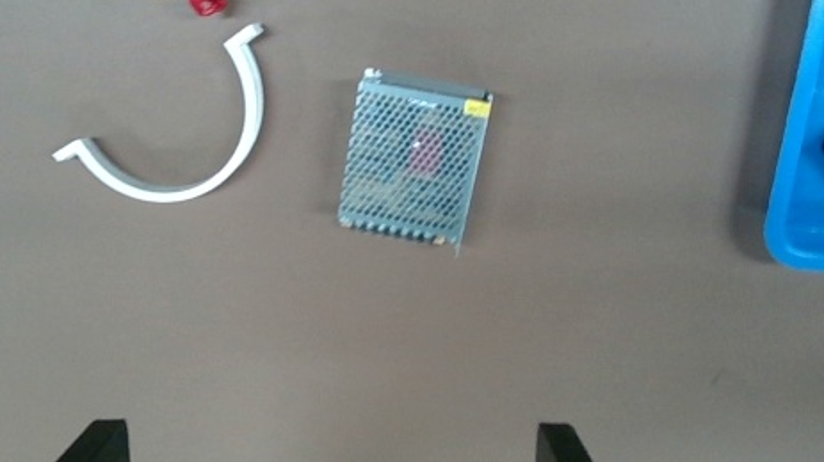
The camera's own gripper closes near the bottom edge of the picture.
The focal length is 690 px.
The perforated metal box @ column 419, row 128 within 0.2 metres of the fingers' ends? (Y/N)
N
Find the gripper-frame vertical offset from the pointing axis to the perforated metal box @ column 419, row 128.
0.084 metres up
